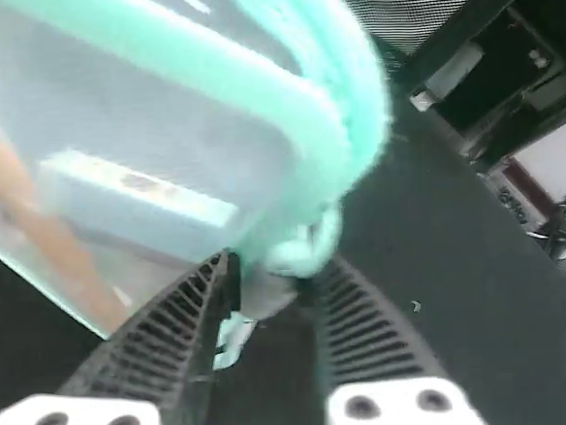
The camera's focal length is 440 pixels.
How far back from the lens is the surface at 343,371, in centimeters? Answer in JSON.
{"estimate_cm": 9.0}

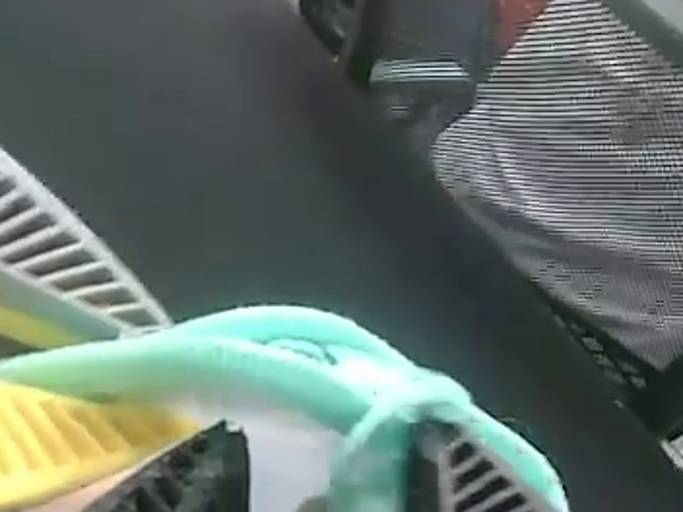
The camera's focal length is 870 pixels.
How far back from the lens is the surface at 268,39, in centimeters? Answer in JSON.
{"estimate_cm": 59.6}

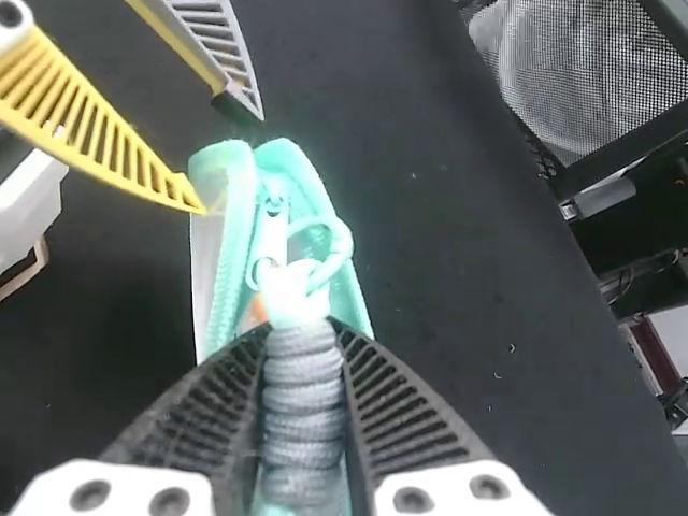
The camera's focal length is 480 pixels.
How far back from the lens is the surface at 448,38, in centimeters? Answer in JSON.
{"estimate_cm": 55.0}

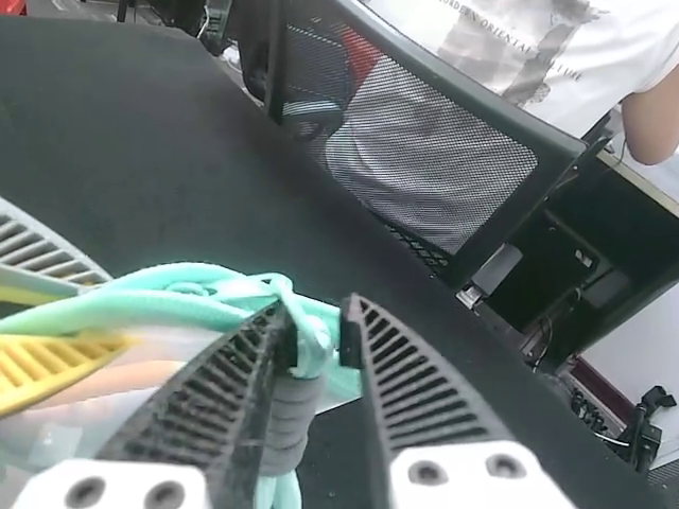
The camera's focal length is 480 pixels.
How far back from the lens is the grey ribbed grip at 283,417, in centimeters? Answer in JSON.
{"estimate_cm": 13.8}

